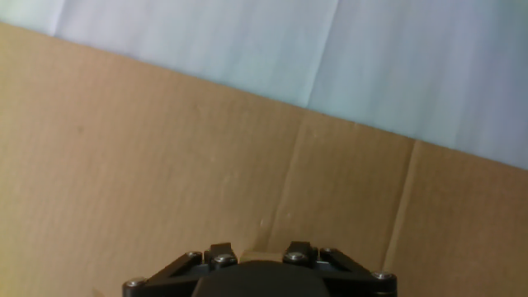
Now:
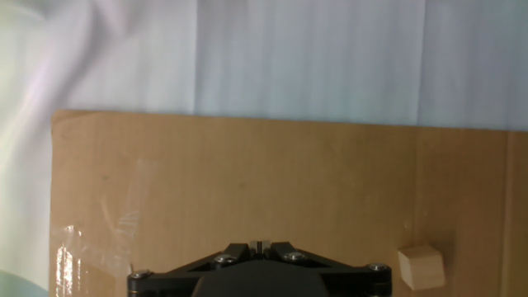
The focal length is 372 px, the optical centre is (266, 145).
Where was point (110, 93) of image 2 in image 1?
out of view
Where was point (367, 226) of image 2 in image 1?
[216, 213]
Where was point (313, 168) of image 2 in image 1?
[170, 129]
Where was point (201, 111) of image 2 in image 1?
[63, 35]
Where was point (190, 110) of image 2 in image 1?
[51, 32]
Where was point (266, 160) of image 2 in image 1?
[119, 106]
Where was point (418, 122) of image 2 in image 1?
[309, 105]
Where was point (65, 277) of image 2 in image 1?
out of view
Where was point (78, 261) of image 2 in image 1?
out of view
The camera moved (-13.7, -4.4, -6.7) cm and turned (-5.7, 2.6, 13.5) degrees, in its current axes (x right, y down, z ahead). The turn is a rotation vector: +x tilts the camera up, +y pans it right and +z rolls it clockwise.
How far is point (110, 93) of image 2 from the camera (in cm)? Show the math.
Same point in image 1: out of view, so can't triangulate
Depth by eye ≈ 35.6 cm
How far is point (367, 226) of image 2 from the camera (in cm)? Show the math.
Same point in image 1: (216, 213)
Lens distortion: small
Without the rotation = (216, 213) rotated by (5.7, -2.6, -13.5) degrees = (213, 188)
Disparity in x = 213 − 367 = -154 px
Pixels from centre = 213 − 266 = -53 px
Depth = (focal length × move right − pixels from centre × move ahead) / disparity = (372 × (-13.7) − (-53) × (-6.7)) / (-154) = (-5096.4 − 355.1) / (-154) = -5451.5 / (-154) = 35.4 cm
